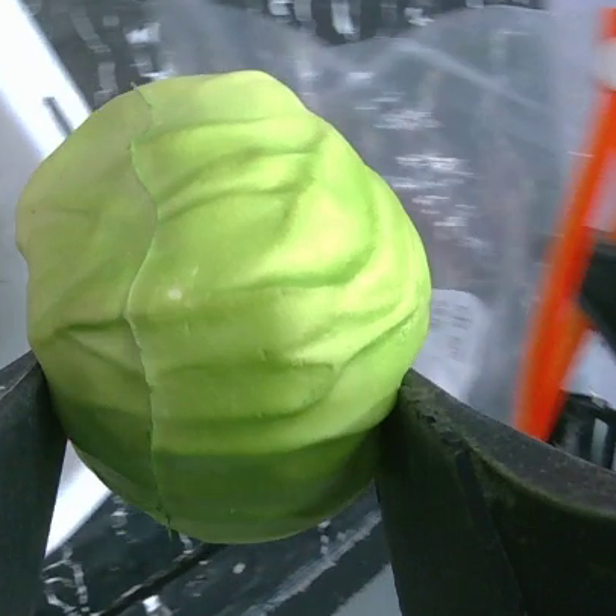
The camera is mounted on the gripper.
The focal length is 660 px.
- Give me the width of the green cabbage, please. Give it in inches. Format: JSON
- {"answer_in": 3.2}
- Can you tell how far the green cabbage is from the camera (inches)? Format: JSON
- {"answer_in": 4.0}
